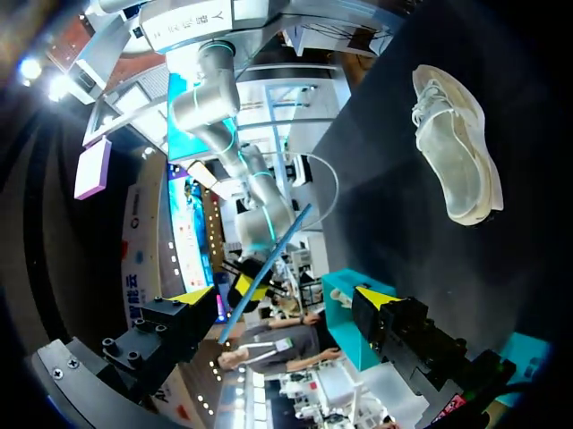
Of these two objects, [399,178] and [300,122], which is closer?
[399,178]

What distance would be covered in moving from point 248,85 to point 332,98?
1005mm

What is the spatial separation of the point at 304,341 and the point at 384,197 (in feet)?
4.390

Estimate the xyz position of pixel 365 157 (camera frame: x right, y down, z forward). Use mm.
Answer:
(261, -197, 549)

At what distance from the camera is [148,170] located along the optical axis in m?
4.551

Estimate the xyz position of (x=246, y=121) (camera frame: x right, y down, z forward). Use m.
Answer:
(-0.877, -2.231, 3.901)

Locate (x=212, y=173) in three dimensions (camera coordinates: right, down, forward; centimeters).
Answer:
(-228.6, -142.6, 559.1)

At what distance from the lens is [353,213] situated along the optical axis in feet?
2.345

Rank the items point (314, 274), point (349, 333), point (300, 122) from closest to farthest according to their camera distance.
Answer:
1. point (349, 333)
2. point (300, 122)
3. point (314, 274)

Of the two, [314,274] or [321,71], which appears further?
[314,274]

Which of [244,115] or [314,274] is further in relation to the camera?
[244,115]

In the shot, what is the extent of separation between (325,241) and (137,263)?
572.6 cm

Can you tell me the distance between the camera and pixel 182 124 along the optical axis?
39.7cm

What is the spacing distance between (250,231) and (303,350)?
129.6 centimetres

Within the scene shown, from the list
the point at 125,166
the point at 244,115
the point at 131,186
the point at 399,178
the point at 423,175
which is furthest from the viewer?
the point at 131,186

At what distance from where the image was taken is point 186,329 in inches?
2.60

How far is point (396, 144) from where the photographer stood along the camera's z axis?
1.292 ft

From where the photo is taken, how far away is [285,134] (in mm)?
4467

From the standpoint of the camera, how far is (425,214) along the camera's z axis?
344 millimetres

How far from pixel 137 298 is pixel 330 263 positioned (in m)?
6.102

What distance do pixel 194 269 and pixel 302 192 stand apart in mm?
4919

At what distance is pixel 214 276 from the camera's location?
20.944ft

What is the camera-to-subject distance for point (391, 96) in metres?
0.345
